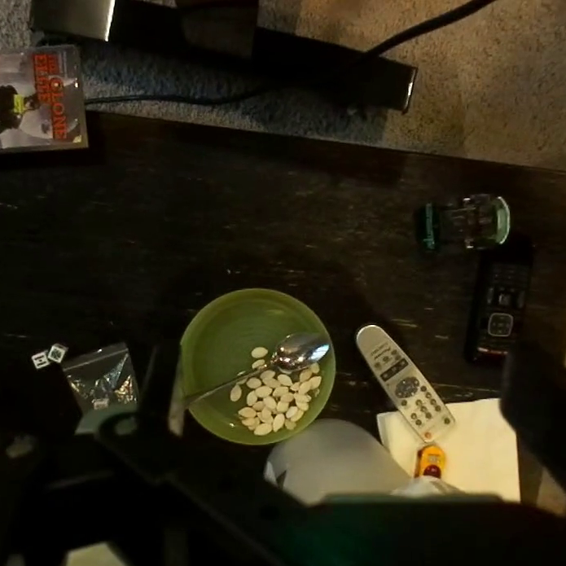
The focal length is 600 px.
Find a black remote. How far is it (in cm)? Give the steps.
Position in the image: (506, 261)
Edge pixels: (489, 363), (510, 234)
Span in pixels = √((510 - 489)² + (363 - 234)²) = 131 px
Real span ≈ 15.0 cm
Distance from the camera = focal length · real span / span in pixels = 600 · 15.0 / 131 = 68.7 cm
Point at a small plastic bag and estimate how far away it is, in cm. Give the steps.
Position in the image: (100, 371)
Edge pixels: (72, 388), (133, 371)
Span in pixels = √((133 - 72)² + (388 - 371)²) = 63 px
Real span ≈ 7.6 cm
Distance from the camera = focal length · real span / span in pixels = 600 · 7.6 / 63 = 72.4 cm
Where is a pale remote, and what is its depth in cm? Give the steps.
Position in the image: (422, 408)
Edge pixels: (364, 327), (441, 435)
Span in pixels = √((441 - 364)² + (435 - 327)²) = 133 px
Real span ≈ 16.1 cm
Distance from the camera = focal length · real span / span in pixels = 600 · 16.1 / 133 = 72.6 cm
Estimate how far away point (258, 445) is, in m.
0.71
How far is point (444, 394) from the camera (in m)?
0.72
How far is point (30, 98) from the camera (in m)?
0.64
